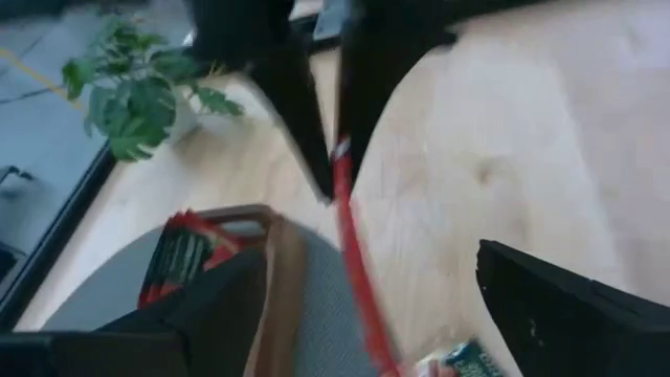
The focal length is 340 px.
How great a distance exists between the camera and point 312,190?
12.61 inches

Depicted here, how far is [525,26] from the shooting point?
1.147 ft

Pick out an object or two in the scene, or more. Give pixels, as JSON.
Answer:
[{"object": "hanging sachet", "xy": [360, 283]}]

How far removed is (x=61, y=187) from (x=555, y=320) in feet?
9.114

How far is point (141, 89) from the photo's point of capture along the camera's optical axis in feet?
1.170

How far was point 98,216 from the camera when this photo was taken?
415 millimetres

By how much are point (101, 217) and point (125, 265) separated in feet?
0.344

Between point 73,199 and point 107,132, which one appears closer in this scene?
point 107,132

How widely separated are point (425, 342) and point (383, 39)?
18.8cm

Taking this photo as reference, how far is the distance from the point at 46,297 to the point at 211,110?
26.9cm

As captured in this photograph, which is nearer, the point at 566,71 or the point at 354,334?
the point at 354,334

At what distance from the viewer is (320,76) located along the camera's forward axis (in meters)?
0.419

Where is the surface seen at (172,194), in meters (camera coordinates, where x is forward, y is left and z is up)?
(0.391, 0.192, -0.003)

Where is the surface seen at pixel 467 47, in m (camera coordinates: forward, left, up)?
(0.361, -0.139, 0.155)

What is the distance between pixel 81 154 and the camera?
2328 millimetres

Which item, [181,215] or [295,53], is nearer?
[295,53]

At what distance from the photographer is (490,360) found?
0.197 meters

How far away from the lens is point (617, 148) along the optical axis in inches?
9.62
